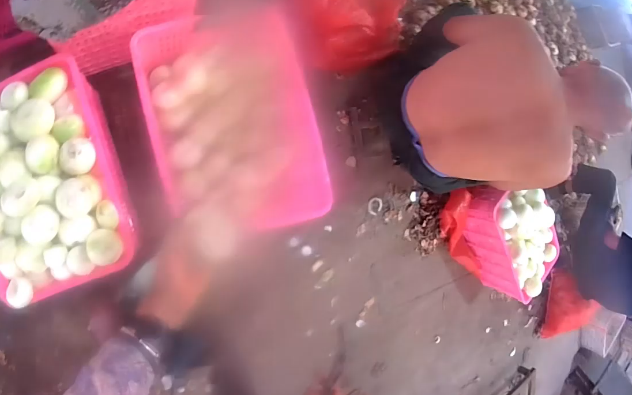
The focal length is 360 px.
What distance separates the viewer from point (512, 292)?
1357mm

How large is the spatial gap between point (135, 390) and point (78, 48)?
79.7cm

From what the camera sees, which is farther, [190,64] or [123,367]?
[190,64]

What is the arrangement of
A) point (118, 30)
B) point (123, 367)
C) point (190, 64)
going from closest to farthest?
point (123, 367) < point (118, 30) < point (190, 64)

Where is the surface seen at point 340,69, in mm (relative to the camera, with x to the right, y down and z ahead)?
(94, -416, 1104)

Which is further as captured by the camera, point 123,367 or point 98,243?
point 98,243

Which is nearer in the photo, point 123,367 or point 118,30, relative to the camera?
point 123,367

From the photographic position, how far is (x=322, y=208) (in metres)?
1.178

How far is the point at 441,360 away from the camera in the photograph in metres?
1.484

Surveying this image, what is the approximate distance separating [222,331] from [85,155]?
0.678m

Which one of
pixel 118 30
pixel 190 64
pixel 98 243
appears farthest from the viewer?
pixel 190 64

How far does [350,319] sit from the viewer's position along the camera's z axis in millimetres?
1302

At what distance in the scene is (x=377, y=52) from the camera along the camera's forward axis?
1.182 m

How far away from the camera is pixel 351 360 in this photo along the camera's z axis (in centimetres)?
133.4

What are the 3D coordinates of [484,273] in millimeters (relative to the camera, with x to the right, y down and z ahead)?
(771, 298, 1443)

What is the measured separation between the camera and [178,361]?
1.043m

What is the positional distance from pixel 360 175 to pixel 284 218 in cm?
33.4

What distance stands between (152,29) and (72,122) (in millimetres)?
283

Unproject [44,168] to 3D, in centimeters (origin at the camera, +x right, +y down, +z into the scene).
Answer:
(-53.3, -8.2, 56.1)

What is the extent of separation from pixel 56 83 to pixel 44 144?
0.562 ft

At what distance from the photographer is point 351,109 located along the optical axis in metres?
1.186

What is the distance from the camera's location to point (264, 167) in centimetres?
100.6

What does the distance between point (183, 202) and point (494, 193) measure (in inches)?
43.62
